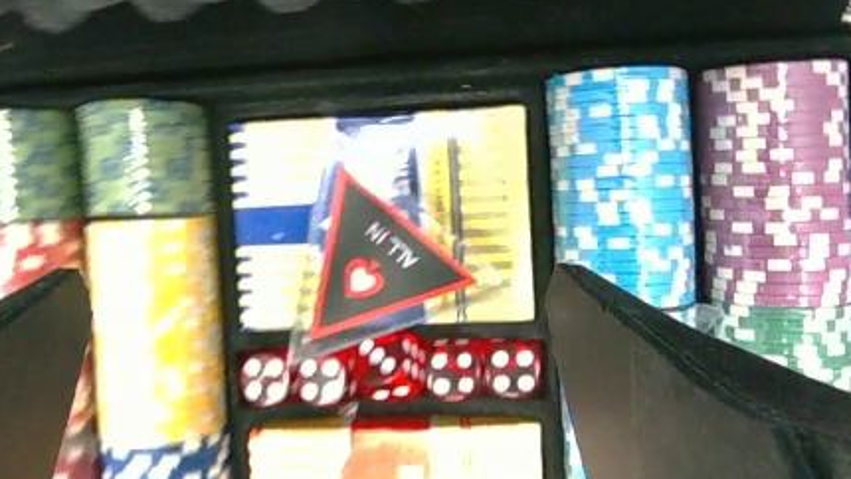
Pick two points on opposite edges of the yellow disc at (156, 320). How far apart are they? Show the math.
True size ≈ 6.7 cm
Opposite edges: (150, 220), (164, 445)
Size in the image = sqrt((164 - 150)^2 + (445 - 220)^2) = 225 px
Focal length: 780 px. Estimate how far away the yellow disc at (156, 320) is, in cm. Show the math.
Distance = focal length * true size / size in the image = 780 * 6.7 / 225 = 23.2 cm
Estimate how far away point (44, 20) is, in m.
0.227
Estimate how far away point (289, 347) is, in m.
0.237
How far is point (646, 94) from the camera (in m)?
0.213
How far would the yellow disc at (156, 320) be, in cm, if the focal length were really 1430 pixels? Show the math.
Distance = focal length * true size / size in the image = 1430 * 6.7 / 225 = 42.6 cm
